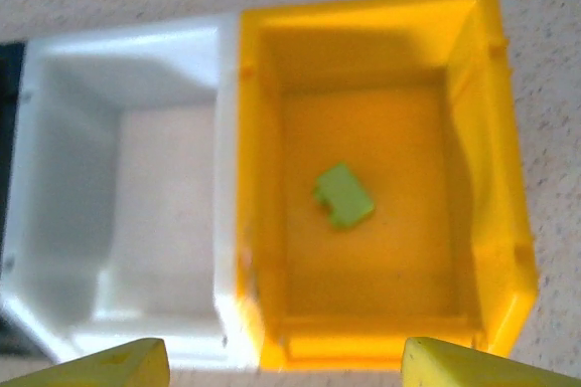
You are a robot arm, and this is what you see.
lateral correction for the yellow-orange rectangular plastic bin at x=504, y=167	Right
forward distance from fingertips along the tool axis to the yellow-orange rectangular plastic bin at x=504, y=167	8.5 cm
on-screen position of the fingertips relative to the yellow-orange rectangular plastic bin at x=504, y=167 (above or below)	Below
